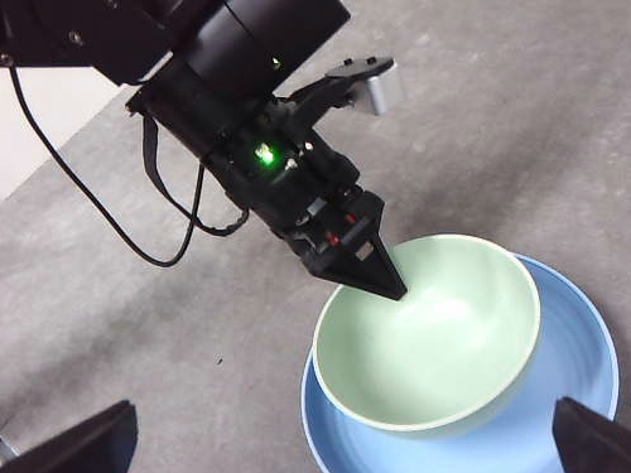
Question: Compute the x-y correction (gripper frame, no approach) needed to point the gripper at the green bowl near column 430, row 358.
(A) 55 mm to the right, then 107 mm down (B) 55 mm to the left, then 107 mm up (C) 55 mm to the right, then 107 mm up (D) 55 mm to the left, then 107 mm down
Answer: (A)

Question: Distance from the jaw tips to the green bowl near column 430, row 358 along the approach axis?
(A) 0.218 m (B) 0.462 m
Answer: (A)

